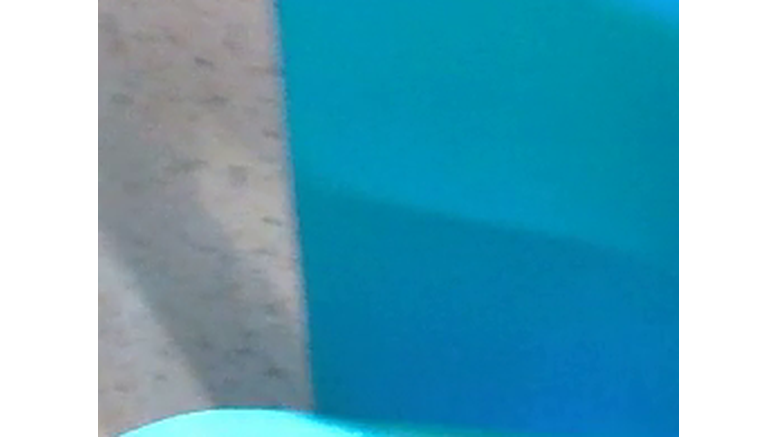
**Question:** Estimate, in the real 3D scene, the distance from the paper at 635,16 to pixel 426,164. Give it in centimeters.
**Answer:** It comes to 4 cm.

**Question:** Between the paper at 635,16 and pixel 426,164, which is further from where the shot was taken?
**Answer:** I'd go with pixel 426,164.

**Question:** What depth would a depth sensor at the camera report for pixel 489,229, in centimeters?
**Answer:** Looks like 12 cm.

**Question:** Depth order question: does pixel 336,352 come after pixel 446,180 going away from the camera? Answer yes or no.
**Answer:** Yes.

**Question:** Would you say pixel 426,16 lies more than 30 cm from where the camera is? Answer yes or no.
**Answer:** No.

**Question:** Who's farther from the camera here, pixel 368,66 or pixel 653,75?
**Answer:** Pixel 368,66 is deeper.

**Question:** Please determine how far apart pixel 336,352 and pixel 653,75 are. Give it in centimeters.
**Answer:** Around 8 cm, point to point.

